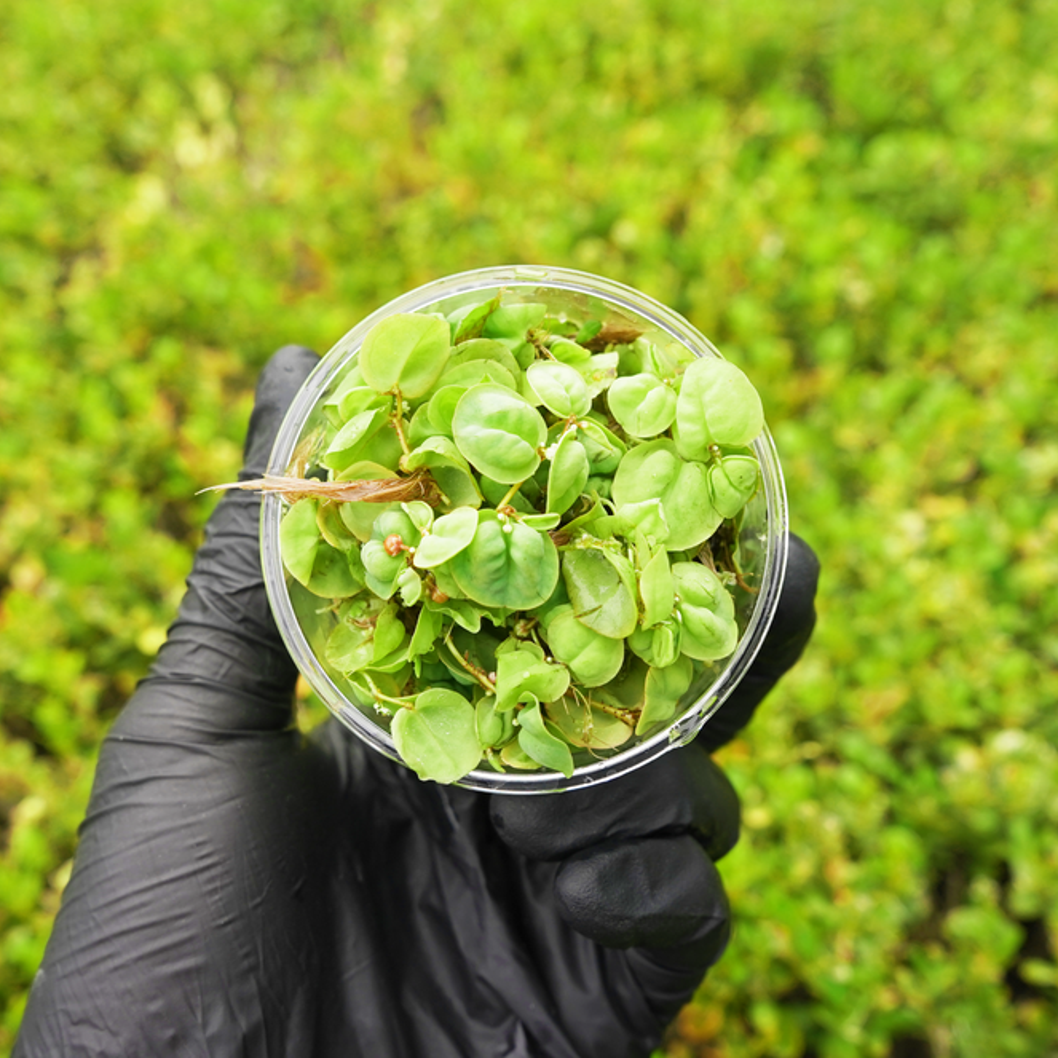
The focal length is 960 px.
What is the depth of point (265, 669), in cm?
23.5
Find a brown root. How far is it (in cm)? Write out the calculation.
Pixel: (342, 489)
Edges: (200, 489), (441, 490)
Size in pixels = √((441 − 200)² + (490 − 489)²) = 241 px
Actual size ≈ 3.8 cm
Depth = focal length × actual size / size in pixels = 960 × 3.8 / 241 = 15.1 cm
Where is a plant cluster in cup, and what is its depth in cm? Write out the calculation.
Pixel: (524, 530)
Edges: (398, 747), (639, 335)
Size in pixels = √((639 − 398)² + (747 − 335)²) = 477 px
Actual size ≈ 7.9 cm
Depth = focal length × actual size / size in pixels = 960 × 7.9 / 477 = 15.9 cm
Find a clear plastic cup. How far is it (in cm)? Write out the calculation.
Pixel: (750, 548)
Edges: (297, 391), (760, 643)
Size in pixels = √((760 − 297)² + (643 − 391)²) = 527 px
Actual size ≈ 10.4 cm
Depth = focal length × actual size / size in pixels = 960 × 10.4 / 527 = 18.9 cm
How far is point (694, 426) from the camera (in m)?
0.160
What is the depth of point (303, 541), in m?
0.165
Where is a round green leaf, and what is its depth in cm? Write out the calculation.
Pixel: (669, 490)
Edges: (629, 450), (710, 535)
Size in pixels = √((710 − 629)² + (535 − 450)²) = 117 px
Actual size ≈ 1.9 cm
Depth = focal length × actual size / size in pixels = 960 × 1.9 / 117 = 15.6 cm
